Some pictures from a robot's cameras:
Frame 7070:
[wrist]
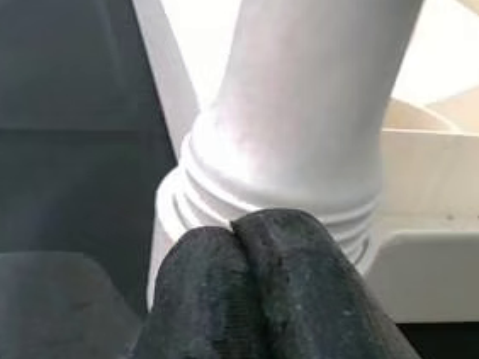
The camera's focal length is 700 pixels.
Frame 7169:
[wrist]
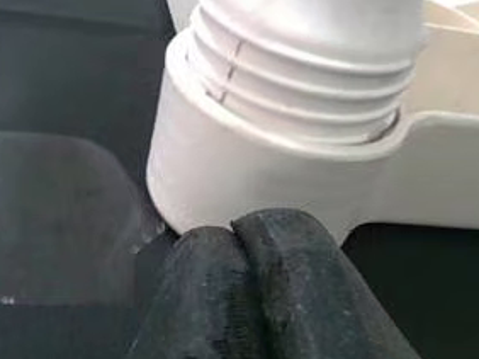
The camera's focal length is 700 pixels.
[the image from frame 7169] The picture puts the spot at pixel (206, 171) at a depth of 162 mm.
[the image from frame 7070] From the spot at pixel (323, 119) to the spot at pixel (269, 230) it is 63 mm.
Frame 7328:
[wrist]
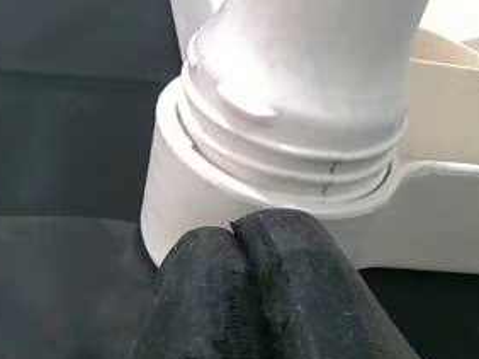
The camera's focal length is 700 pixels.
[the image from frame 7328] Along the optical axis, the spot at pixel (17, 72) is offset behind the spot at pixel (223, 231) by 132 mm.
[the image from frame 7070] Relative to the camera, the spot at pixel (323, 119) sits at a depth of 143 mm.
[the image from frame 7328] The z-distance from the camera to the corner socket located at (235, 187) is 135 mm.
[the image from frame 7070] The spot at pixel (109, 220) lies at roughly 223 mm from the camera.
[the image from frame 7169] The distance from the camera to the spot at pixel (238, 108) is 150 mm.
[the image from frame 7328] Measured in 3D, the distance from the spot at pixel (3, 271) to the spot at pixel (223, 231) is 85 mm.
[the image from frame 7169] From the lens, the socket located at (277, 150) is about 150 mm away.
